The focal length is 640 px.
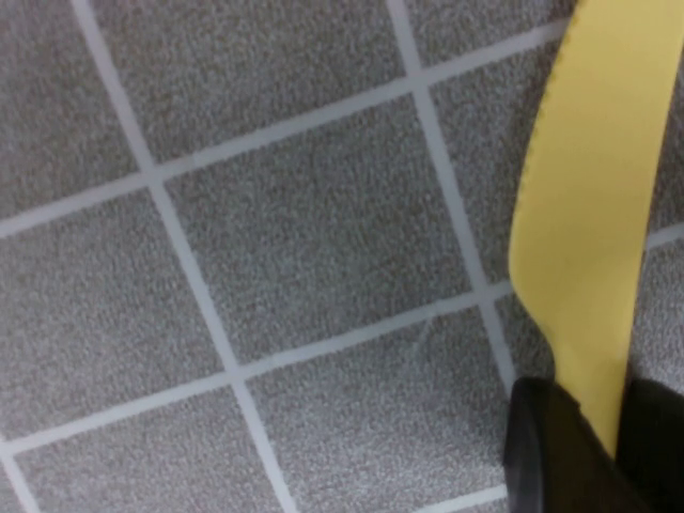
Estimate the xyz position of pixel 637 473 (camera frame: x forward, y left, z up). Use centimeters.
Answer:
(10.5, -4.8, -3.4)

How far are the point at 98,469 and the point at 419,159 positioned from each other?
8.7 centimetres

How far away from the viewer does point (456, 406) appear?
0.123 metres

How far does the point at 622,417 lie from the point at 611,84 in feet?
0.185

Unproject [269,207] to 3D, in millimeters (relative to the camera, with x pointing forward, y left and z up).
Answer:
(117, 13, 11)

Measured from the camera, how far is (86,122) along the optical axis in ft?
0.381

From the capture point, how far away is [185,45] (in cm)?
11.3

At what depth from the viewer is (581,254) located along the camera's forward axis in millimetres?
114

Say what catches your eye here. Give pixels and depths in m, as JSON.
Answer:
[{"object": "yellow knife", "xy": [588, 204], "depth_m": 0.113}]

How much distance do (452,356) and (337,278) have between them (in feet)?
0.086

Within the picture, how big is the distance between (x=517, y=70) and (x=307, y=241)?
0.155 ft

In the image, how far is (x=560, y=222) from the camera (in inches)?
4.46

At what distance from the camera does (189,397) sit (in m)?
0.125

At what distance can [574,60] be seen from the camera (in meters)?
0.109

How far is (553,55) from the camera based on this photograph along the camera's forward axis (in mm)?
111
